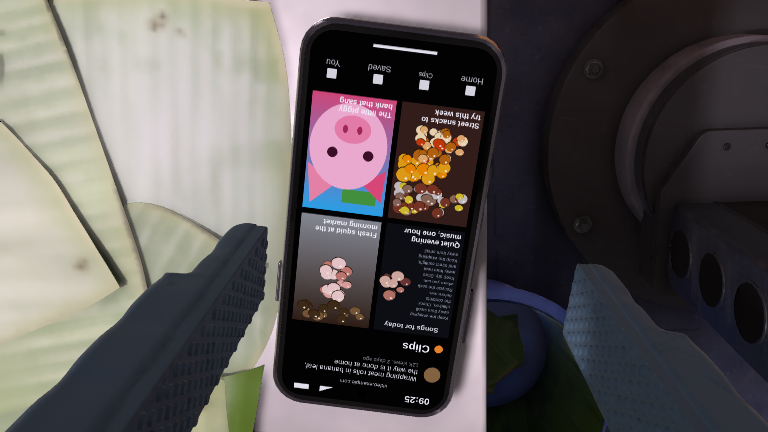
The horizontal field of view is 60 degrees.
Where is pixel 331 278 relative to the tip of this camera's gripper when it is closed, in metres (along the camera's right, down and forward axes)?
(-0.030, 0.003, 0.043)

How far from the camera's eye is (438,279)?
24.9 cm

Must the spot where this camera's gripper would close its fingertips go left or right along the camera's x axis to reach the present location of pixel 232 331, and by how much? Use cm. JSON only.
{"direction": "left", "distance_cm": 4.8}

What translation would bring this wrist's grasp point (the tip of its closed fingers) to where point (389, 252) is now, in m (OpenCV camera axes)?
(-0.008, -0.006, 0.040)

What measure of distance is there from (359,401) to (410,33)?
142 millimetres

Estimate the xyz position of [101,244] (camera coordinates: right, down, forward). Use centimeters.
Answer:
(-10.9, 1.1, 25.9)

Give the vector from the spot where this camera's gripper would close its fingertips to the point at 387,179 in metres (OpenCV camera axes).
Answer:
(-0.009, -0.033, 0.032)

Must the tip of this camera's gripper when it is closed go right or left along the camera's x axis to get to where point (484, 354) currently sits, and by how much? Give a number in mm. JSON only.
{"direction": "right", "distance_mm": 30}

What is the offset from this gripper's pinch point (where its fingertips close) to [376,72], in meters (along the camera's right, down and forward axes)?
(-0.013, -0.069, 0.022)

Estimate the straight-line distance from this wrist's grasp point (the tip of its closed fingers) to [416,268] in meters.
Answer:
0.041

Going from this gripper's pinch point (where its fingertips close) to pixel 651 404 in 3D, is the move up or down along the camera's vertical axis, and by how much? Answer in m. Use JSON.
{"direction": "down", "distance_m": 0.019}

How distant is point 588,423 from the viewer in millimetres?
915

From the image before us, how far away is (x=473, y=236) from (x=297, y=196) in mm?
66

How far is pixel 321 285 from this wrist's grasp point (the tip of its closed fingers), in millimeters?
56

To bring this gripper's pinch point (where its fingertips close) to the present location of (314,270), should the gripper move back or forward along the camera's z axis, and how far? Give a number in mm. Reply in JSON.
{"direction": "forward", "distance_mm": 43}

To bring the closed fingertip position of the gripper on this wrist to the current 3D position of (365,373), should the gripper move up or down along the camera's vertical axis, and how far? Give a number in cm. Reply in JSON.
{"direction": "down", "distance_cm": 4.1}

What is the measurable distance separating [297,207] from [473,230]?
65mm

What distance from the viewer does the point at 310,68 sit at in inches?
9.03

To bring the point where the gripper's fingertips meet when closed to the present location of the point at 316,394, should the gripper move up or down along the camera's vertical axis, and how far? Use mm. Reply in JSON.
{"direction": "down", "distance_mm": 51}

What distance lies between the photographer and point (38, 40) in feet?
0.784
